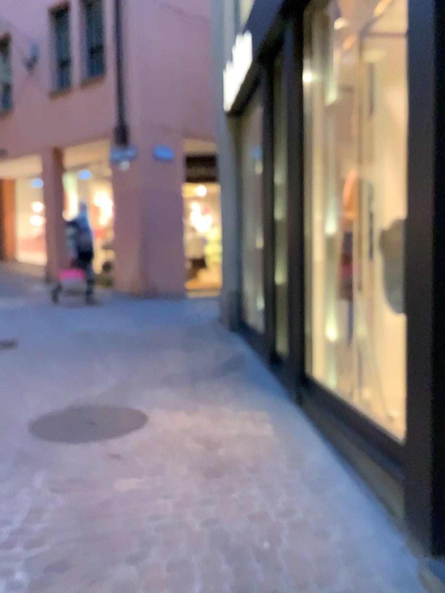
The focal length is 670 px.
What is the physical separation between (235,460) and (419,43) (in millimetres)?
2163

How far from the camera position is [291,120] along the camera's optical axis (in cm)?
439

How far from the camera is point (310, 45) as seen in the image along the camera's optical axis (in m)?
4.19

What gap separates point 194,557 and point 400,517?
0.81 m

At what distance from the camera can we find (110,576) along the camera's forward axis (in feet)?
7.82

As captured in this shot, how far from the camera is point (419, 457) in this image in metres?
2.30

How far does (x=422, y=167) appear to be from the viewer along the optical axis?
2.23 meters

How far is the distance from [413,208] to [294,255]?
2212 millimetres

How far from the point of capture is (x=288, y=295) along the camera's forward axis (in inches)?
180

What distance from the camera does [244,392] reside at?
15.9ft

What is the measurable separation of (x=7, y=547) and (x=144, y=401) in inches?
83.2

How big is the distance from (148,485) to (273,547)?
2.80 feet

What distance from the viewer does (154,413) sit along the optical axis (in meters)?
4.39

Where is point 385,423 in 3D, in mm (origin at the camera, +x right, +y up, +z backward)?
(784, -611, -3217)

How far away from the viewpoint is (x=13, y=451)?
374 cm

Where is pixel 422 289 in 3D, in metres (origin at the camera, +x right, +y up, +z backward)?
(0.67, 0.02, -2.24)

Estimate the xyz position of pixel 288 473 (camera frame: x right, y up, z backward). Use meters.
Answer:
(0.32, -0.86, -3.26)
